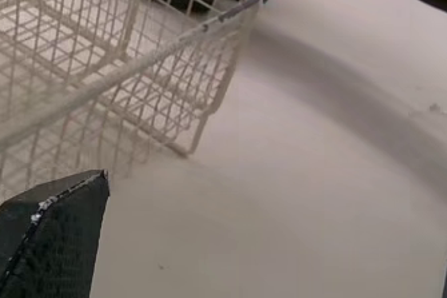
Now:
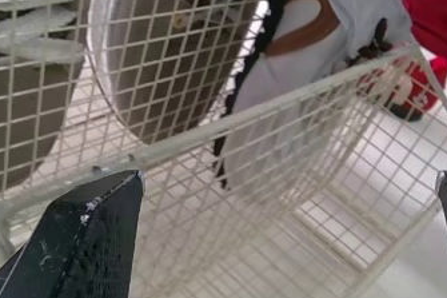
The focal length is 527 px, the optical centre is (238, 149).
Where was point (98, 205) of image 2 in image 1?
on the gripper
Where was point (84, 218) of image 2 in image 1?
on the gripper
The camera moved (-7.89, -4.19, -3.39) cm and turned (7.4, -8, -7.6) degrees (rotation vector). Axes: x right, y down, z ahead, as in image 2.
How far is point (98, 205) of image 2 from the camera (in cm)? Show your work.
In image 1: it moves with the camera, so can't triangulate
Depth ≈ 7.6 cm
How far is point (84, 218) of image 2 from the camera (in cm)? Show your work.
In image 1: it moves with the camera, so can't triangulate
Depth ≈ 7.2 cm
